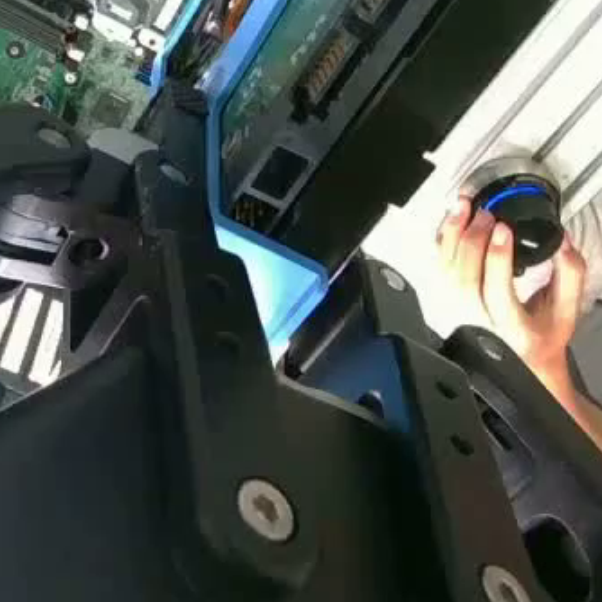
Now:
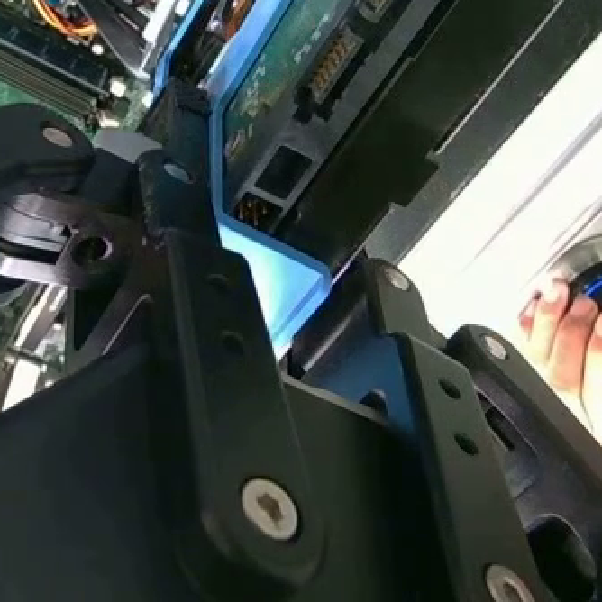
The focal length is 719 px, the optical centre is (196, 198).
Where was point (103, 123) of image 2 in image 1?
[70, 55]
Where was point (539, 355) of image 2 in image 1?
[447, 262]
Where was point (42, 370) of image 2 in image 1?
hidden
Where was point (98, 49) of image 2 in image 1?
out of view
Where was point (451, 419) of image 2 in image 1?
on the gripper
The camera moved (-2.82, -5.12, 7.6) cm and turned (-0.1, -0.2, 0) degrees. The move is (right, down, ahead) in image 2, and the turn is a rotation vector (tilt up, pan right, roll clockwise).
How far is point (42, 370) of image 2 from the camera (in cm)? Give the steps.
In image 1: hidden, so can't triangulate
Depth by eye ≈ 47.0 cm
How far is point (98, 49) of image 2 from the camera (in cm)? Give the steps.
In image 1: out of view, so can't triangulate
Depth by eye ≈ 35.1 cm
